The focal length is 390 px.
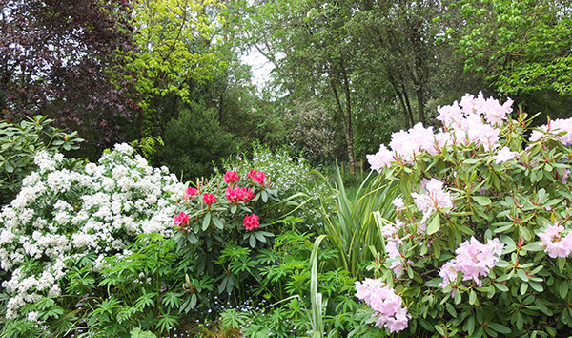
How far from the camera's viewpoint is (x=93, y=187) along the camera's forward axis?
3287 millimetres

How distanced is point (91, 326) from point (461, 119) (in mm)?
2466

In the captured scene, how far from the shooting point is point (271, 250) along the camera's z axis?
265 centimetres

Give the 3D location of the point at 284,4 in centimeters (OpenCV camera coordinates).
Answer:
(-3, -349, 827)

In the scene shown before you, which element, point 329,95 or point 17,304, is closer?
point 17,304

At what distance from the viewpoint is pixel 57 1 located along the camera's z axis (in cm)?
551

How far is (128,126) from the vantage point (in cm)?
791

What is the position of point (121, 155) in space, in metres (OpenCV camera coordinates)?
(-1.58, -0.13, 3.74)

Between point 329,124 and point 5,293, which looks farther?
point 329,124

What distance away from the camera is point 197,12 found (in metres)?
8.01

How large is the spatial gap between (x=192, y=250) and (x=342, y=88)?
6.81 metres

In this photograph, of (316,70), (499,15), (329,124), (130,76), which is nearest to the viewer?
(499,15)

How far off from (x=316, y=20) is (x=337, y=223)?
6.20 m

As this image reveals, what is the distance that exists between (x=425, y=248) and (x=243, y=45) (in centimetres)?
1043

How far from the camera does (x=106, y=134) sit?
20.7 feet

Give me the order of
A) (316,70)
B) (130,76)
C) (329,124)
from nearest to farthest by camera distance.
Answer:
1. (130,76)
2. (316,70)
3. (329,124)

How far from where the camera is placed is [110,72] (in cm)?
630

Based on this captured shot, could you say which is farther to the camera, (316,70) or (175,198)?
(316,70)

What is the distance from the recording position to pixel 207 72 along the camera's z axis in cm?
823

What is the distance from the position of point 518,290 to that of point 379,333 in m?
0.63

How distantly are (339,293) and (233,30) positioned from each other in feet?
25.5

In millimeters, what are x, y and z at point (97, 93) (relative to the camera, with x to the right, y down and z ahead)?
(-2794, -1125, 5785)

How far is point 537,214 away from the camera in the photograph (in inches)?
64.2
